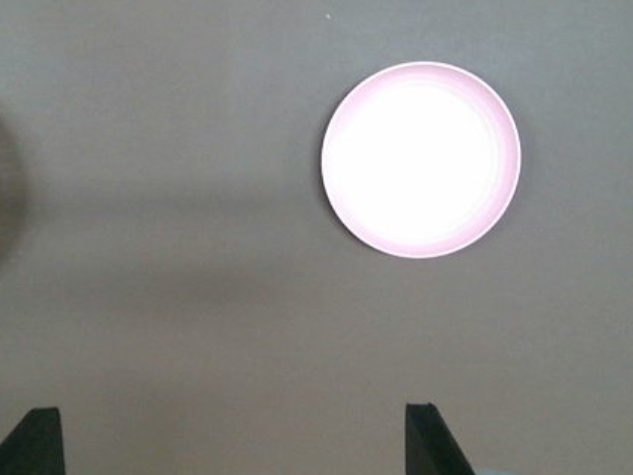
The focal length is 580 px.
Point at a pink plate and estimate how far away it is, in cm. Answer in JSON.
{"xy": [421, 145], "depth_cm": 59.0}
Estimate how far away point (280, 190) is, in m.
0.618
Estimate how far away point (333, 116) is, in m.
0.584
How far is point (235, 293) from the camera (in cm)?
63.8
